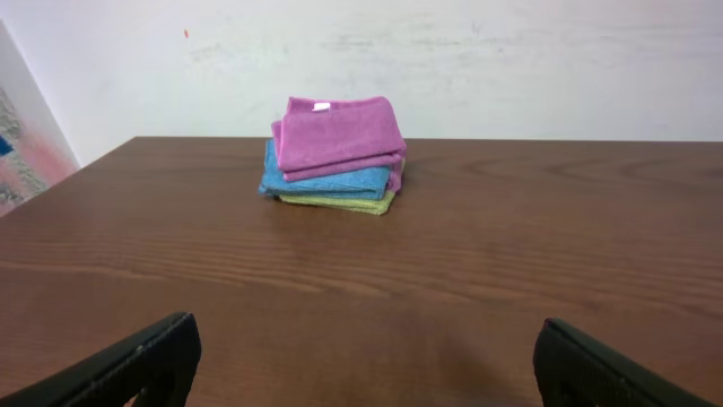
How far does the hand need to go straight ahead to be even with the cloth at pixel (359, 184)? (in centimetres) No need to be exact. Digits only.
31
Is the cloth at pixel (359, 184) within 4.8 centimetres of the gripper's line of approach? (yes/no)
no
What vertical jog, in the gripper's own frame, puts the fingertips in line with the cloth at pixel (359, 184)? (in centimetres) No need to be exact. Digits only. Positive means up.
-9
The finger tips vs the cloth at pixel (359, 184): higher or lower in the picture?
lower
